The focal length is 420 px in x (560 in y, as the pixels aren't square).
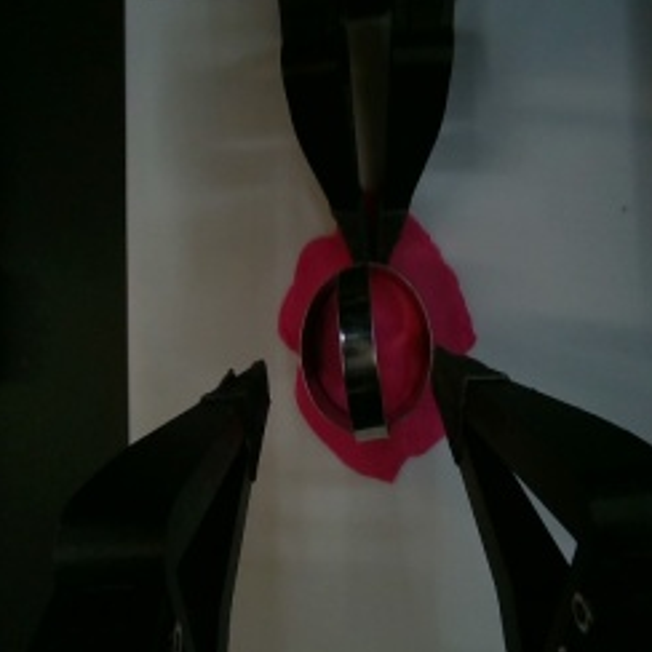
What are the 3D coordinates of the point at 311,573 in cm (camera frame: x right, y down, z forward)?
(-0.7, 9.2, 20.5)

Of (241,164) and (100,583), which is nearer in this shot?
(100,583)

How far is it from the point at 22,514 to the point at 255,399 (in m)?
0.187

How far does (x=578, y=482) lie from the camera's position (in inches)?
2.86

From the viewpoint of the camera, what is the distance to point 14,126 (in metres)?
0.231

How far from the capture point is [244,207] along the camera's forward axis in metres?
0.212

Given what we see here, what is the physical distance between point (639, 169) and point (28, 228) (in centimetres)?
30.9

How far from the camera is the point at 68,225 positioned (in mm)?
226

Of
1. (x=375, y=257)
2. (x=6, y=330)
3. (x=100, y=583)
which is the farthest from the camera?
(x=6, y=330)

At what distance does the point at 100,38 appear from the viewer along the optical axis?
0.224m

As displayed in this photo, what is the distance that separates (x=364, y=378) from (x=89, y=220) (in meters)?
0.171

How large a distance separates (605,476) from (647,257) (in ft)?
0.501

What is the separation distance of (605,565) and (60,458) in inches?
9.78

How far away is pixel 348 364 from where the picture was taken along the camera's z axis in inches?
5.74

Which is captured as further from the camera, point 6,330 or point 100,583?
point 6,330

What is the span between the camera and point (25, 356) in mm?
229

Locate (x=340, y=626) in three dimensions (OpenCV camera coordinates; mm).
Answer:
(7, 110, 203)

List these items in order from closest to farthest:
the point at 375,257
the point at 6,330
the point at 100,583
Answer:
1. the point at 100,583
2. the point at 375,257
3. the point at 6,330

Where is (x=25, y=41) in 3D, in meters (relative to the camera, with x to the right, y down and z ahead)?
(-0.166, -0.118, 0.231)

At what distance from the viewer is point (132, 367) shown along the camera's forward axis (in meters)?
0.220

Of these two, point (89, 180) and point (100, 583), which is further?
point (89, 180)

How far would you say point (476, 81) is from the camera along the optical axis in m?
0.196

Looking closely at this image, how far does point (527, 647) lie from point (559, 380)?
0.382 ft
